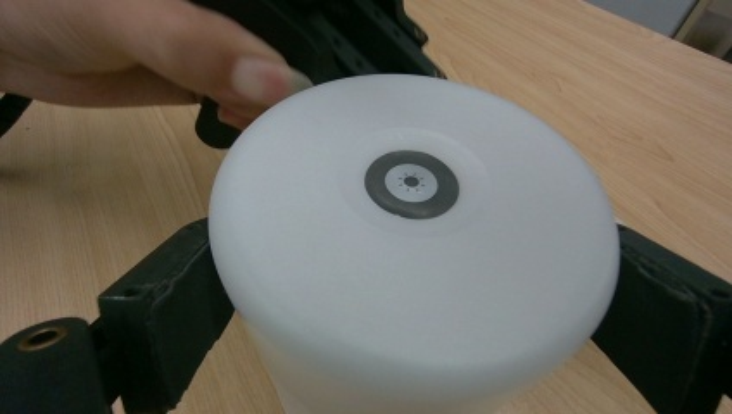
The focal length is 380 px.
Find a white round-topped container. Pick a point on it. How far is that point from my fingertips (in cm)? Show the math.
Where the fingertips would meet: pixel (395, 228), depth ≈ 11.2 cm
White round-topped container: pixel (413, 225), depth ≈ 6.6 cm
Ahead = object depth − fingertip depth = 6.6 − 11.2 = -4.6 cm
Right of the fingertips ≈ 0.0 cm
Down from the fingertips ≈ -0.3 cm
Distance = √(ahead² + right² + down²) = √((-4.6)² + 0.0² + (-0.3)²) = 4.6 cm
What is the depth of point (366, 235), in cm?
6.4
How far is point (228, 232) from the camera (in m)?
0.065
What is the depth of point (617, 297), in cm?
7.4
